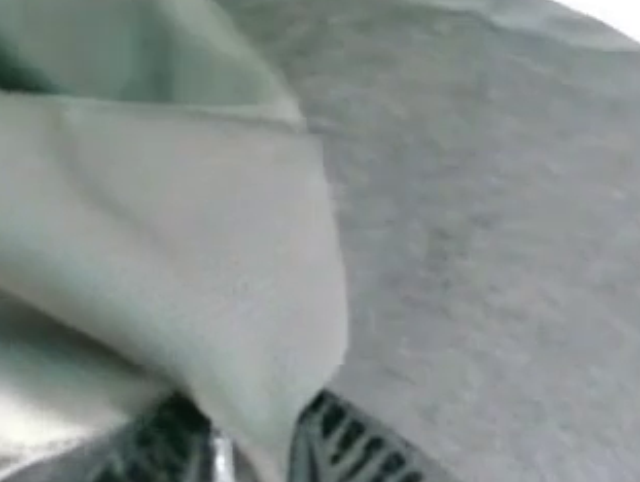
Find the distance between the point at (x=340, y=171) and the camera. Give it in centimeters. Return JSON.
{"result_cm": 19.4}
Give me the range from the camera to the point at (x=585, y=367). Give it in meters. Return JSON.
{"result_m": 0.212}
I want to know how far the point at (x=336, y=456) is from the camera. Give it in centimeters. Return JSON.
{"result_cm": 11.2}
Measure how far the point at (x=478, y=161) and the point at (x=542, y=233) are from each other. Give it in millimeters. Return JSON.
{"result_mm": 22}
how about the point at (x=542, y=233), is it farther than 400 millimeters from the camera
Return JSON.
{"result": false}
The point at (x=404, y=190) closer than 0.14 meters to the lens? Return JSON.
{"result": false}
